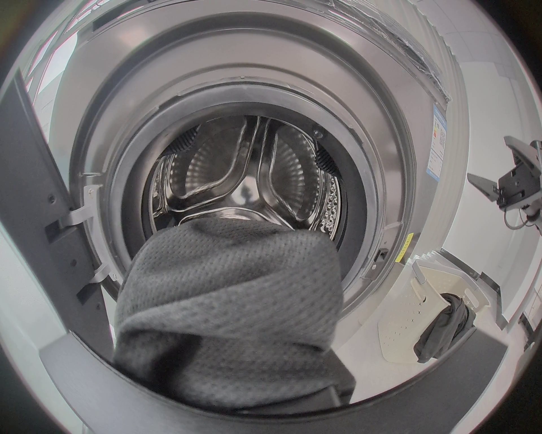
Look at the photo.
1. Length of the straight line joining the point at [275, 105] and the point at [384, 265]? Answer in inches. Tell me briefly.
They're about 10.4 in apart.
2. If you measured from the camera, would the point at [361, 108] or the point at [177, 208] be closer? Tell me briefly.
That would be the point at [361, 108].
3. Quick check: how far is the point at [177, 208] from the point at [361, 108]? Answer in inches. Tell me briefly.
18.6 in or so.
